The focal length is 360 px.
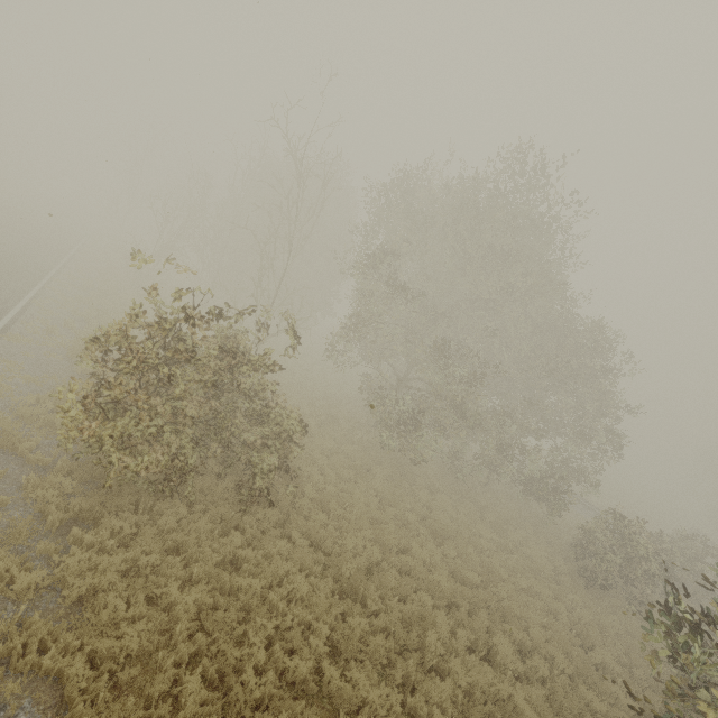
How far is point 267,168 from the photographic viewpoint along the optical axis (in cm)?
3253

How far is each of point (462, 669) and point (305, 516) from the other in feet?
18.2

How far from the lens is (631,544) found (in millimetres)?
15453

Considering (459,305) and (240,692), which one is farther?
(459,305)

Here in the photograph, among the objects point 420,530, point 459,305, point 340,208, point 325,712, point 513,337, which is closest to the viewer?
point 325,712

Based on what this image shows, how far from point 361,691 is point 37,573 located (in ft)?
20.1

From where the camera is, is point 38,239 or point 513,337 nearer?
point 513,337

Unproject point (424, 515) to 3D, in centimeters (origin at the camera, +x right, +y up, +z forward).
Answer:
(273, -651, 1494)

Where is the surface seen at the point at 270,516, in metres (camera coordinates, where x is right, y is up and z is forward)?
(-2.47, -4.43, 10.09)

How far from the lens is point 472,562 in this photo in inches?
513

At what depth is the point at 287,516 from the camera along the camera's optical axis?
36.6 ft

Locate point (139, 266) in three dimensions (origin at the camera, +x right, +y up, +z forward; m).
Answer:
(-3.65, 1.54, 5.97)

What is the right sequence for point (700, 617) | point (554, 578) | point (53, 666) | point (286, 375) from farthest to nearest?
point (286, 375), point (554, 578), point (700, 617), point (53, 666)

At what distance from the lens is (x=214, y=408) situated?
10.1 m

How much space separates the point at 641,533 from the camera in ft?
51.1

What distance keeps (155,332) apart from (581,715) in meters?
13.7

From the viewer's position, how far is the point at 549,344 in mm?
18844

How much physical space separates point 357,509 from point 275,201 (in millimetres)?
27666

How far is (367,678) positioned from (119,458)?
6382 mm

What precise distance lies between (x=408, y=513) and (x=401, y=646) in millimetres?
5498

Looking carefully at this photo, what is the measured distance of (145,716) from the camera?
17.8ft

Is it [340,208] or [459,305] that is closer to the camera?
[459,305]
